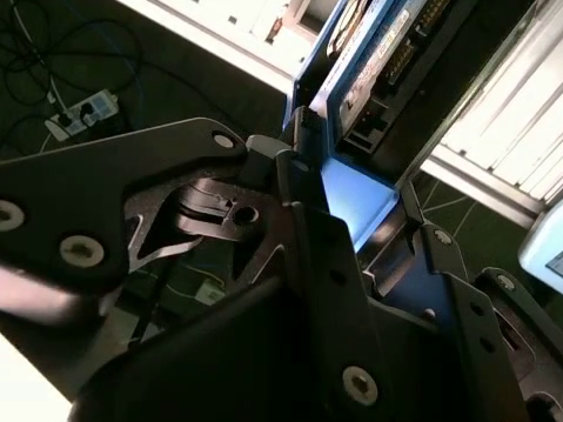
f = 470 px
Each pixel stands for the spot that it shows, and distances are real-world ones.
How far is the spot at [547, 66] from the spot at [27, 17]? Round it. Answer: 52 in
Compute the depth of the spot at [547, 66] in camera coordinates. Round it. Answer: 17 in
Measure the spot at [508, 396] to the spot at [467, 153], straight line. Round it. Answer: 18 in
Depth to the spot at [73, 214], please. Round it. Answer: 3 in
